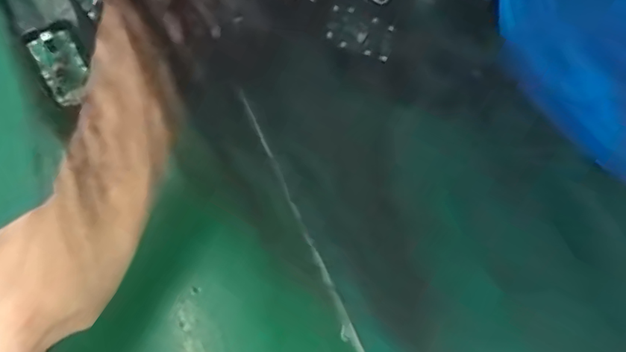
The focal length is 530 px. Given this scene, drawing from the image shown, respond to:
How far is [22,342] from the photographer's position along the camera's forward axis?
8.42 inches

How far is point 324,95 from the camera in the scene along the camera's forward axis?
50.5 centimetres

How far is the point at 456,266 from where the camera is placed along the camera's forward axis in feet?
1.486

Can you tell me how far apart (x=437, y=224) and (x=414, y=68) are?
0.139 m

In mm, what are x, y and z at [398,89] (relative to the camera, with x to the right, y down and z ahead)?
(73, -77, 496)

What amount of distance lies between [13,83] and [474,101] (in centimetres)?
38.6

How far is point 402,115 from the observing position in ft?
1.619

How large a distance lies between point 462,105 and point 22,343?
39.2 cm

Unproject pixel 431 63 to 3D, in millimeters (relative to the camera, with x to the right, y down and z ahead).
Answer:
(100, -98, 491)

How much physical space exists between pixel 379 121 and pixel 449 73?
7.1 cm

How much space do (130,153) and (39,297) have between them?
0.084 meters

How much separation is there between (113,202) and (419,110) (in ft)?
1.035

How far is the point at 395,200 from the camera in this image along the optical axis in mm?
486

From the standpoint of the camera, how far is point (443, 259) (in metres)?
0.457

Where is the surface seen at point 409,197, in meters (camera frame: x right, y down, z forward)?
(0.081, 0.019, 0.485)

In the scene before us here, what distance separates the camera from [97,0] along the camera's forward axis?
406 millimetres

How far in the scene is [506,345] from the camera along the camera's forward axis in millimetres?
407

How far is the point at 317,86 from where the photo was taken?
50.5 centimetres
